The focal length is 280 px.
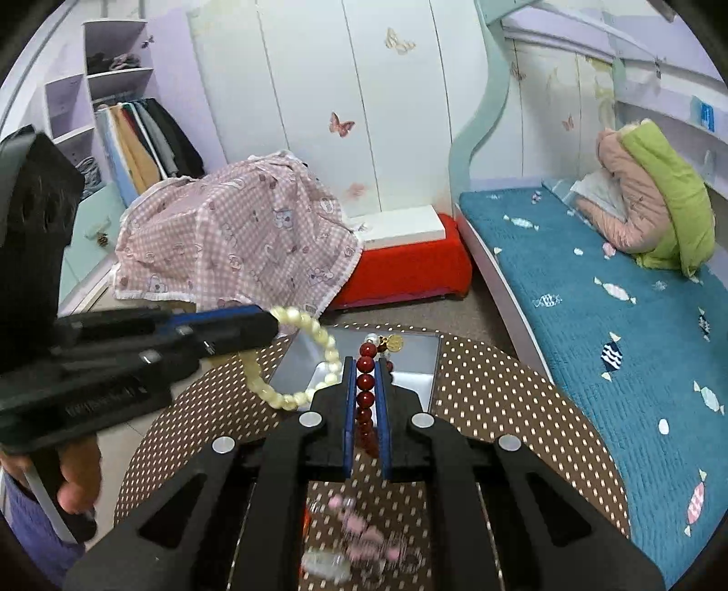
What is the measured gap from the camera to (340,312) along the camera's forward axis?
57.80 inches

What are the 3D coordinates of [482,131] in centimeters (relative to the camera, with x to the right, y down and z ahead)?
(58.0, -80.0, 110.6)

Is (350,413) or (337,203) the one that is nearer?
(350,413)

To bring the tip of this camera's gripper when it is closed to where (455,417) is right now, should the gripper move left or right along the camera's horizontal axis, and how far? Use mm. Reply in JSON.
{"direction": "right", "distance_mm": 86}

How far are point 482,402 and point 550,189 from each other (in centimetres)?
144.8

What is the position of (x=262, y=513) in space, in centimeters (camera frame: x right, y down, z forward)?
(-2.2, 4.6, 4.4)

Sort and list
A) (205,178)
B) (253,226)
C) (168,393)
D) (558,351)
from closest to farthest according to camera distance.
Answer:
(168,393)
(558,351)
(253,226)
(205,178)

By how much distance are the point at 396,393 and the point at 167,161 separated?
1.375 metres

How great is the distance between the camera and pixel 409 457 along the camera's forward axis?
2.73 inches

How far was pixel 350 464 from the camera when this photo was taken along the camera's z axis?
0.069m

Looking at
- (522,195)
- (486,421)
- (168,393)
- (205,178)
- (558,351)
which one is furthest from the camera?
(522,195)

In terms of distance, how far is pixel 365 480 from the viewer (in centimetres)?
21.0

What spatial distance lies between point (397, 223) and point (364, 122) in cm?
51.8

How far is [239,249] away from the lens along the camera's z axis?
77.7cm

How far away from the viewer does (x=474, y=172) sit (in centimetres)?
124.9

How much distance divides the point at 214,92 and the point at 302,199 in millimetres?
819

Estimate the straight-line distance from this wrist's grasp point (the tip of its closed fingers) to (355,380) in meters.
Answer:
0.026

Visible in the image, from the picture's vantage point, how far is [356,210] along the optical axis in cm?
143.5

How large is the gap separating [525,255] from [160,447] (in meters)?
1.073

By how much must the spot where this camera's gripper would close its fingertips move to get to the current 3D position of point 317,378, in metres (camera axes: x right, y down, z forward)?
(-0.041, 0.034, 0.103)

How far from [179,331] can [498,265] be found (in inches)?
37.84

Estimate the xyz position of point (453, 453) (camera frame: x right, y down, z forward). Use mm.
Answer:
(24, 42, 65)

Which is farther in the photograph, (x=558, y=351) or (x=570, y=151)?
(x=570, y=151)

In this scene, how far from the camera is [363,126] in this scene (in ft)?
3.790

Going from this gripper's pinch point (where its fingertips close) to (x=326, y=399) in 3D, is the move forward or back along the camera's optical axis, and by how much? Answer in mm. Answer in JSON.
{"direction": "back", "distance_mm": 35}

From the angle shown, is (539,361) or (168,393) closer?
(168,393)

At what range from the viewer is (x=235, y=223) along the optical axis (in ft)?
2.518
